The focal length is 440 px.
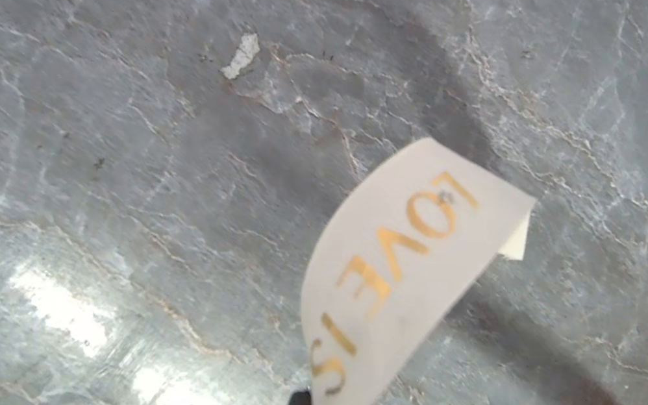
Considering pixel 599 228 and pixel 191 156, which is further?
pixel 599 228

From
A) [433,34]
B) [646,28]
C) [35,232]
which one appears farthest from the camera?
[646,28]

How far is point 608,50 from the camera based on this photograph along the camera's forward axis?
195 millimetres

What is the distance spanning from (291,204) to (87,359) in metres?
0.087

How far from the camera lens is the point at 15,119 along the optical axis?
5.43 inches

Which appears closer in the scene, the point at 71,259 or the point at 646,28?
the point at 71,259

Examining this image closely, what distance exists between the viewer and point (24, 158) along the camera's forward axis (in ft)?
0.460

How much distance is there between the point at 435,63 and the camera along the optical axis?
0.570ft

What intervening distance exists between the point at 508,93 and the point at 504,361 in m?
0.109

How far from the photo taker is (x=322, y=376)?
0.302ft

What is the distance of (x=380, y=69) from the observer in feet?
0.552

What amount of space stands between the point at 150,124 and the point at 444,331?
0.140 metres

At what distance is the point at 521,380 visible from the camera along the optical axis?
20.3cm

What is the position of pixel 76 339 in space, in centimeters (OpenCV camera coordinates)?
(-8.6, 4.4, 15.2)

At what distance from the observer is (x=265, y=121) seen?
0.523 feet

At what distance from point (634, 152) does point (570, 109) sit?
4.0cm

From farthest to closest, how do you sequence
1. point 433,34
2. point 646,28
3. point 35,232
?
1. point 646,28
2. point 433,34
3. point 35,232

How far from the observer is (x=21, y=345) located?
148mm

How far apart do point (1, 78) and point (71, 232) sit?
52 mm

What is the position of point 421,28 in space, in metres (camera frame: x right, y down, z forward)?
(0.038, -0.065, 0.170)

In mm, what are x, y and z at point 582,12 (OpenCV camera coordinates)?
(112, -78, 189)

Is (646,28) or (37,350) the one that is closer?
(37,350)
